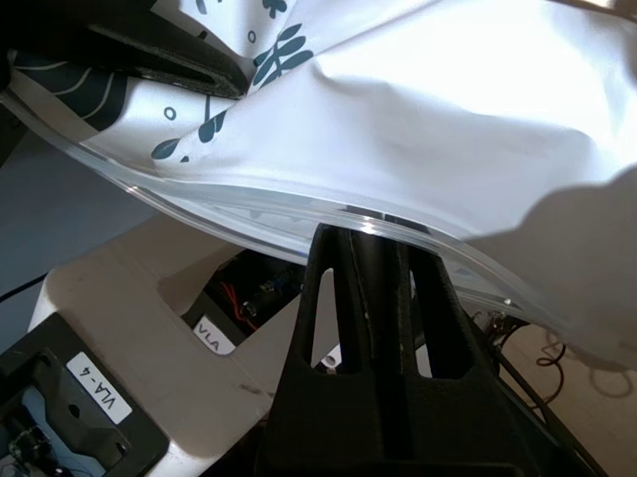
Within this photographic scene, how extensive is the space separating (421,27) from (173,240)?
24.1 centimetres

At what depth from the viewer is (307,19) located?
171 millimetres

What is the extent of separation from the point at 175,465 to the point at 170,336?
0.233 ft

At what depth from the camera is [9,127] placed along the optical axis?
18.3 cm

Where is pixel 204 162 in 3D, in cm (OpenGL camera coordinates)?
(-3.3, 2.2, -14.6)

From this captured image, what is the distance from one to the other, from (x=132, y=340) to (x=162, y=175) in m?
0.159

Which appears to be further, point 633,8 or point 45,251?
point 45,251

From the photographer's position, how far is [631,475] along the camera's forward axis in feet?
3.584

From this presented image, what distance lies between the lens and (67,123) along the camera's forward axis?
0.545 ft

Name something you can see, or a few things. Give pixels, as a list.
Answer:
- printed bag (447, 130)

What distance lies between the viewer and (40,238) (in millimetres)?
1070

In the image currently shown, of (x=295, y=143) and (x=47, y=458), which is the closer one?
(x=295, y=143)

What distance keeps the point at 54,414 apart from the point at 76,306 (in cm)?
6.0

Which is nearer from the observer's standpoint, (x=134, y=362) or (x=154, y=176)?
(x=154, y=176)

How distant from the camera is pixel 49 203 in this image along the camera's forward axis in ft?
3.422

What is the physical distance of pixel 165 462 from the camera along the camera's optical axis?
0.264 meters

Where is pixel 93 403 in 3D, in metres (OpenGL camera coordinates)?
(-0.118, -0.087, -0.262)

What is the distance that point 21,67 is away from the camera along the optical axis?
163 millimetres
